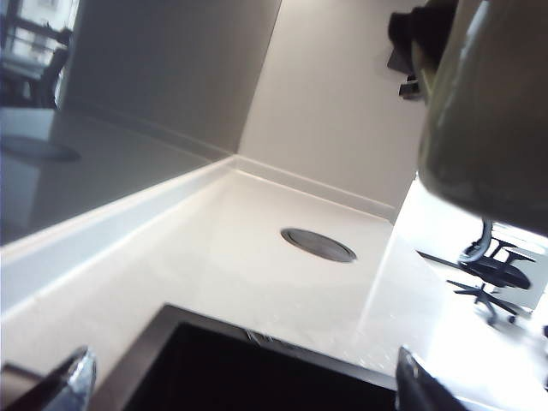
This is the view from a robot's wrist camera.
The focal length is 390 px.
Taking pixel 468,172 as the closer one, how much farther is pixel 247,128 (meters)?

1.201 m.

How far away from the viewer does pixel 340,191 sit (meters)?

1.321 m.

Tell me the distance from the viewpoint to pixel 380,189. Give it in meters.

1.314 m.

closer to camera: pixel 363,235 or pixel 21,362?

Pixel 21,362.

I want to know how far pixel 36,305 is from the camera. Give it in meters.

0.353 m.

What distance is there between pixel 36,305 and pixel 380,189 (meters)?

1.120 m.

